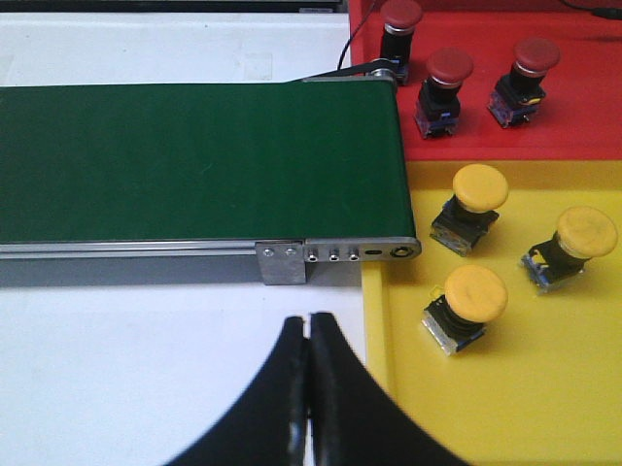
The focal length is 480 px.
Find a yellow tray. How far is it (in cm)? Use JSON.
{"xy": [530, 395], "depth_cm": 33.7}
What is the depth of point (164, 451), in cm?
32.5
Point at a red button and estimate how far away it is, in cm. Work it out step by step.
Position in the image: (402, 16)
Edges: (381, 14), (422, 14)
Span in pixels = 422 − 381 = 41 px
Physical span ≈ 3.6 cm
Depth = focal length × physical span / span in pixels = 480 × 3.6 / 41 = 42.1 cm
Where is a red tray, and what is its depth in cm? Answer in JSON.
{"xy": [577, 121], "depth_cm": 46.3}
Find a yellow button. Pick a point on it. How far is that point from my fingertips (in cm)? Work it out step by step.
Where the fingertips would meet: at (320, 352), depth ≈ 11.7 cm
Yellow button: at (476, 293), depth ≈ 29.6 cm
Ahead = object depth − fingertip depth = 29.6 − 11.7 = 17.9 cm
Right of the fingertips ≈ 10.1 cm
Down from the fingertips ≈ 1.2 cm
Distance = √(ahead² + right² + down²) = √(17.9² + 10.1² + 1.2²) = 20.6 cm
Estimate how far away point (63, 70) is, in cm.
51.5
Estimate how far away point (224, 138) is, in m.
0.371
